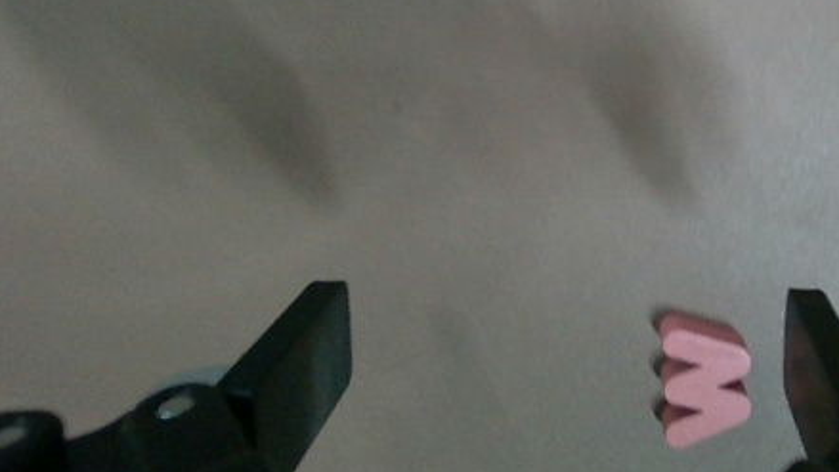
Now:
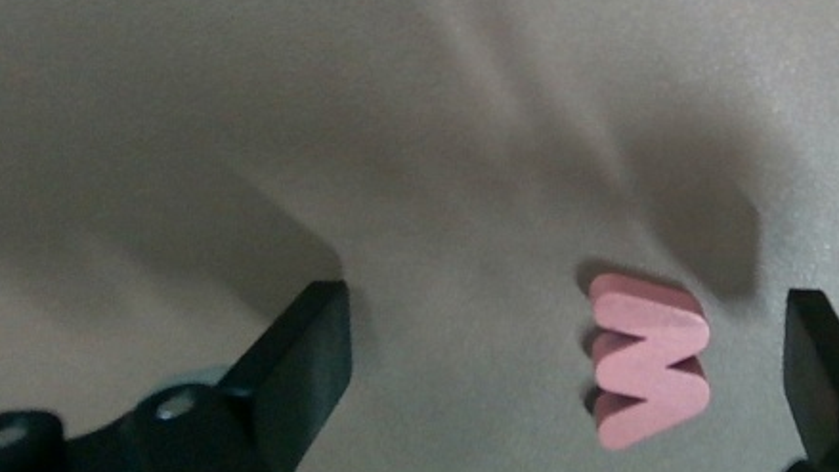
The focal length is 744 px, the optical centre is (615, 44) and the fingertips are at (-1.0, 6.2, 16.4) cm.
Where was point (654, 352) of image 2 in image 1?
[708, 375]
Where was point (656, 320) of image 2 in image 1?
[710, 351]
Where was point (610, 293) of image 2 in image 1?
[676, 330]
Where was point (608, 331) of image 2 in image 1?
[673, 359]
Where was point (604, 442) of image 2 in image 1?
[670, 442]
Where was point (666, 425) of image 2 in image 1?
[717, 431]
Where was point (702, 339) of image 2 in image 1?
[745, 366]
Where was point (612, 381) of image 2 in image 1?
[676, 397]
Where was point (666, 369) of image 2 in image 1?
[717, 389]
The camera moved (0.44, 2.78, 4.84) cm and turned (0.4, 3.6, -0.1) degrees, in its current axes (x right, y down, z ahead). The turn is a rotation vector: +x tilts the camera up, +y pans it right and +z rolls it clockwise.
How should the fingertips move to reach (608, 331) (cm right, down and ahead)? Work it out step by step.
Same point in image 1: (673, 359)
Lens distortion: small
With the camera's turn undone = (673, 359) rotated by (-0.4, -3.6, 0.1) degrees = (626, 364)
Shift in y = 364 − 331 = 33 px
Pixels from centre = 364 − 44 = 320 px
Depth = (focal length × move down − pixels from centre × move ahead) / shift = (744 × 2.78 − 320 × 4.84) / 33 = (2068.32 − 1548.8) / 33 = 519.52 / 33 = 15.7 cm
Right of the camera = (x − centre x) × depth / focal length = (608 − 615) × 15.7 / 744 = -0.1 cm
Down from the camera = (y − centre y) × depth / focal length = (331 − 44) × 15.7 / 744 = 6.1 cm
Offset = (right, down, depth) − fingertips = (-0.1, 6.1, 15.7) − (-1.0, 6.2, 16.4) = (0.9, -0.1, -0.7) cm
Would closing now pinch that exact spot? yes
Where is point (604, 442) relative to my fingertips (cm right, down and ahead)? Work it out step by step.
Same point in image 1: (670, 442)
Lens distortion: small
With the camera's turn undone = (670, 442) rotated by (-0.4, -3.6, 0.1) degrees = (623, 448)
Shift in x = 623 − 604 = 19 px
Pixels from centre = 623 − 615 = 8 px
Depth = (focal length × move right − pixels from centre × move ahead) / shift = (744 × 0.44 − 8 × 4.84) / 19 = (327.36 − 38.72) / 19 = 288.64 / 19 = 15.2 cm
Right of the camera = (x − centre x) × depth / focal length = (604 − 615) × 15.2 / 744 = -0.2 cm
Down from the camera = (y − centre y) × depth / focal length = (442 − 44) × 15.2 / 744 = 8.1 cm
Offset = (right, down, depth) − fingertips = (-0.2, 8.1, 15.2) − (-1.0, 6.2, 16.4) = (0.8, 1.9, -1.2) cm
Would closing now pinch that exact spot? no
